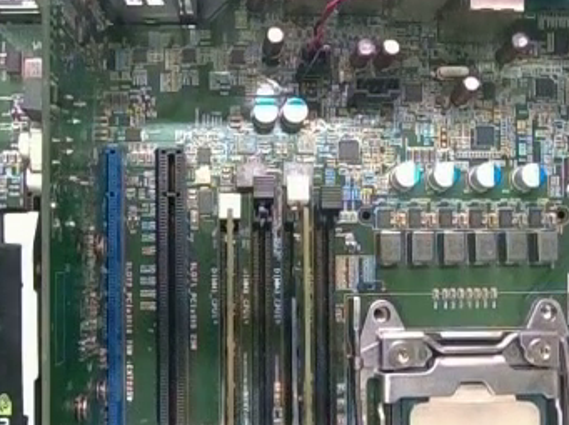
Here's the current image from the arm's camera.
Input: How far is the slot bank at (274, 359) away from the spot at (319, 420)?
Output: approximately 2.5 centimeters
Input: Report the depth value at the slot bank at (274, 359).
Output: approximately 21.0 centimeters
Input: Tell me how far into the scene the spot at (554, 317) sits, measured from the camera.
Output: approximately 21.9 centimeters
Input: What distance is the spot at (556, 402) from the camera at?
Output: approximately 21.2 centimeters
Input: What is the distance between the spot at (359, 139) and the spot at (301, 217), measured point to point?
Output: approximately 3.4 centimeters
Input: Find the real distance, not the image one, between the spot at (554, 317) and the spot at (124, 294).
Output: approximately 14.1 centimeters
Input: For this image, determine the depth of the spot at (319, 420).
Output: approximately 20.9 centimeters
